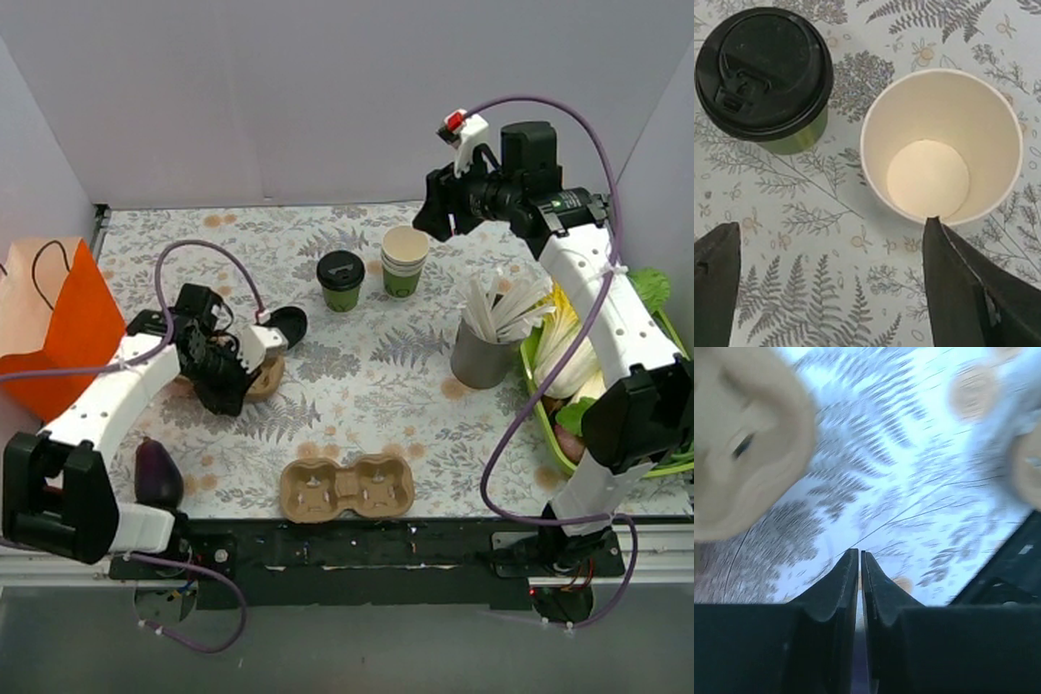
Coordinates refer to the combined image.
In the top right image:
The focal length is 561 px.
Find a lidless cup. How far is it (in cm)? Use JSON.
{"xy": [940, 147], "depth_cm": 41.2}
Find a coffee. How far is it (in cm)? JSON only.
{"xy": [764, 77], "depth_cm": 35.1}
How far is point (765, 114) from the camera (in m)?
0.343
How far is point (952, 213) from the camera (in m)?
0.396
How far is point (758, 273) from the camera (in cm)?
43.9
